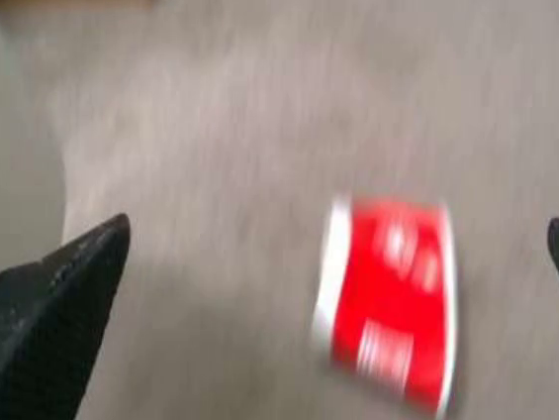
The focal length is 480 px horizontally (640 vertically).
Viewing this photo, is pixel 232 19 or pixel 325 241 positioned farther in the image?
pixel 232 19

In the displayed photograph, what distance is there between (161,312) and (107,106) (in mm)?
310

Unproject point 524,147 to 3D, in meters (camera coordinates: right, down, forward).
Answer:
(0.246, -0.047, 0.471)

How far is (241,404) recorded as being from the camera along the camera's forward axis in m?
0.369

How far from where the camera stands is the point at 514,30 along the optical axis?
0.593m

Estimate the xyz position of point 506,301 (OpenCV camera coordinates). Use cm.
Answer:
(18.1, 5.5, 37.7)

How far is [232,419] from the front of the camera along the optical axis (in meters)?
0.363

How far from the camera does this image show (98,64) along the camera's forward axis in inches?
28.86

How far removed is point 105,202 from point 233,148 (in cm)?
15.0

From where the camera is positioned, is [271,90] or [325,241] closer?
[325,241]

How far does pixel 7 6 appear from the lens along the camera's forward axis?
36.59 inches

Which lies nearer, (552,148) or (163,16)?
(552,148)

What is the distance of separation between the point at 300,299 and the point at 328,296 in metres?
0.036

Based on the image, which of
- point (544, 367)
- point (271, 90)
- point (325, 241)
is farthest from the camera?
point (271, 90)

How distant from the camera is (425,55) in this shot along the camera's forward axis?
594 mm

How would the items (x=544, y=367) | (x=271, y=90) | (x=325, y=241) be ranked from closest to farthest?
(x=544, y=367), (x=325, y=241), (x=271, y=90)

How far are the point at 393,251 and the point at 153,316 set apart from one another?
0.216 metres

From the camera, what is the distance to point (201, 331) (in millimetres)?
417

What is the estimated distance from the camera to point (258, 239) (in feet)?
1.530

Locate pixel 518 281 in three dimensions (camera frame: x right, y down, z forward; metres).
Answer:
(0.196, 0.044, 0.384)

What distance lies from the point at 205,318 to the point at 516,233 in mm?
279

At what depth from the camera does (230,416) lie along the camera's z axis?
14.35 inches

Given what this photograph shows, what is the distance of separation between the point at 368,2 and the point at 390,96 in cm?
19.3
